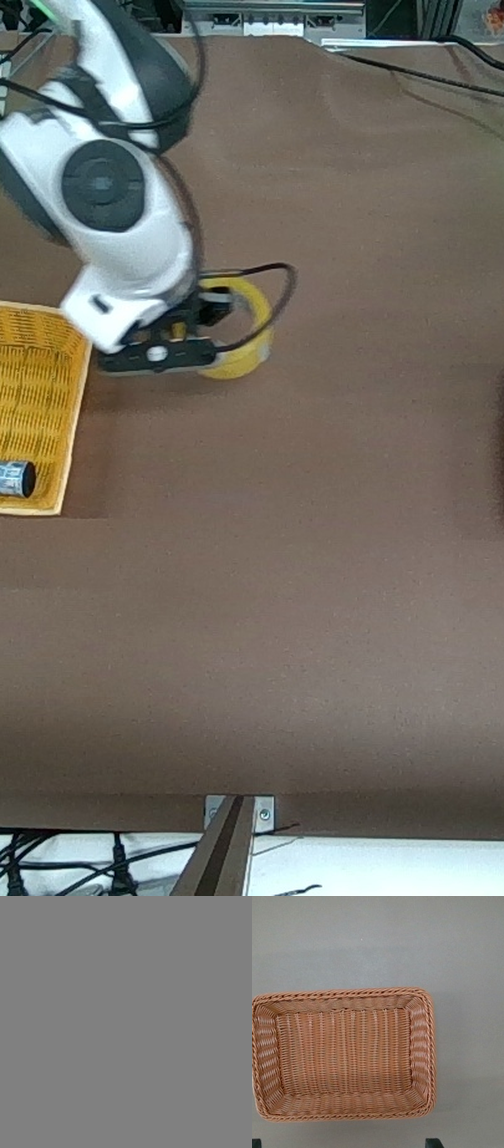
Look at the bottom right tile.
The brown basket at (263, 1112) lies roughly 41.0 centimetres from the fingertips.
